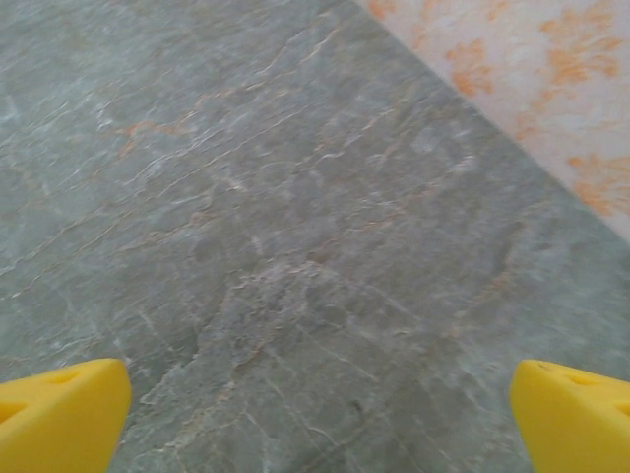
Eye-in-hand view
I'm wondering how far the spot at [106, 343] is from the spot at [439, 298]. Report lengths in m.
~0.153 m

I need to know: is the spot at [339, 215] over 0.098 m from the camera? True or false?
True

What is the distance between the camera and the spot at [450, 105]? Report lengths in m.
~0.257 m

Compare the depth of the spot at [284, 128] and the spot at [106, 343]. Which is farther?
The spot at [284, 128]

From this vantage point, how far off is the spot at [536, 244]? Report lengths in m.
~0.200 m

How far is the spot at [439, 298] from where the picture was taken? Report lengths in m.
~0.183 m

